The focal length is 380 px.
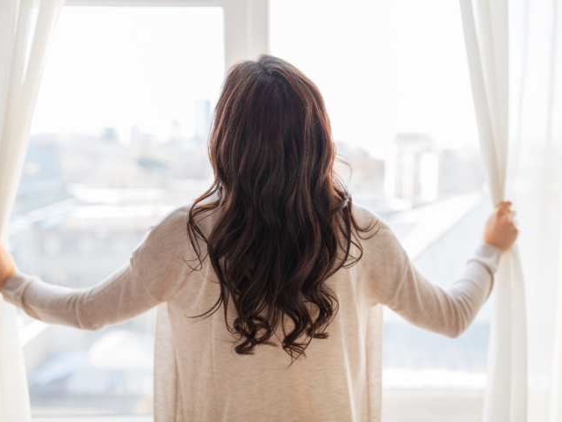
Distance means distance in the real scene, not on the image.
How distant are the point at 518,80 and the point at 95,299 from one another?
4.07 feet

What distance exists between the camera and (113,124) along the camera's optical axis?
124cm

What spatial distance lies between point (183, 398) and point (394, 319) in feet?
2.55

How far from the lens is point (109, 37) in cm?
120

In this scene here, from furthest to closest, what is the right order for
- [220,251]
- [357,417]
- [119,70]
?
[119,70]
[357,417]
[220,251]

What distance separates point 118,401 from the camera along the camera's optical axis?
136 cm

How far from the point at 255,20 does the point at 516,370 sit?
1.27m

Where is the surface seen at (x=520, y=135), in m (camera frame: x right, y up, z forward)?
(0.66, 0.21, 1.05)

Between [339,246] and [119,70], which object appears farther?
[119,70]

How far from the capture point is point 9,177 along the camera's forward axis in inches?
40.1

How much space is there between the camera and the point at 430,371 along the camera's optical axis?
139 centimetres

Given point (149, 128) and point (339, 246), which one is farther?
point (149, 128)

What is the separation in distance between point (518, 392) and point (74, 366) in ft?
4.69

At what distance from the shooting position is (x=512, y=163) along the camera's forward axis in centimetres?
106

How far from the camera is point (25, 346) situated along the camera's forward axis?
1313mm

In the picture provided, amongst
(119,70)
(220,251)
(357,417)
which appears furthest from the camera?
(119,70)

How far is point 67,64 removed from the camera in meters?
1.21

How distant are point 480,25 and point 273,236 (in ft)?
2.69

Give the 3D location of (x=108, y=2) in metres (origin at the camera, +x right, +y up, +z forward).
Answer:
(-0.53, 0.65, 1.18)

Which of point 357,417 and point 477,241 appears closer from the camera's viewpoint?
point 357,417

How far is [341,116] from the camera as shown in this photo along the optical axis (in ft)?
4.06

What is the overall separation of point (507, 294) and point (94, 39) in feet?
4.81

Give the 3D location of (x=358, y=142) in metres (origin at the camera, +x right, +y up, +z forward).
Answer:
(0.26, 0.23, 1.26)
